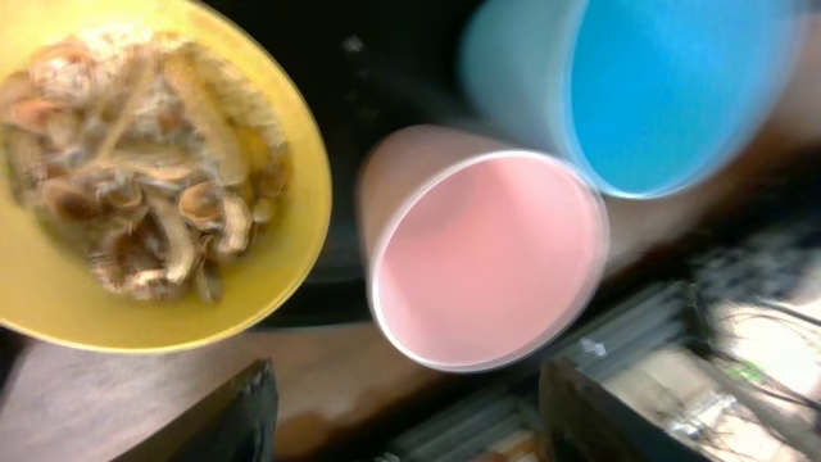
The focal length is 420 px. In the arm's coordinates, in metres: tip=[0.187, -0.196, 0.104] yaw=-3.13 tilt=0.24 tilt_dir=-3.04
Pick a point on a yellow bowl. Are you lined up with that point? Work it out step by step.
Yellow bowl: pixel (58, 307)
Where the gripper would land: (351, 200)
Offset right in the picture: about -0.110 m
Offset up in the picture: about -0.018 m
Picture right, in the arm's axes = (cos(yaw), sin(yaw)) = (cos(-3.13), sin(-3.13)) = (-1.000, -0.012)
Picture up, in the arm's axes = (-sin(yaw), cos(yaw)) = (0.012, -1.000)
Move = offset right * picture right + offset up * picture up = -0.110 * (-1.000, -0.012) + (-0.018) * (0.012, -1.000) = (0.110, 0.019) m
New position = tip + move = (0.187, -0.196) + (0.110, 0.019) = (0.297, -0.177) m
Length of the move = sqrt(0.110^2 + 0.019^2) = 0.112 m
Lined up (within 0.02 m)? 0.112 >= 0.02, so no
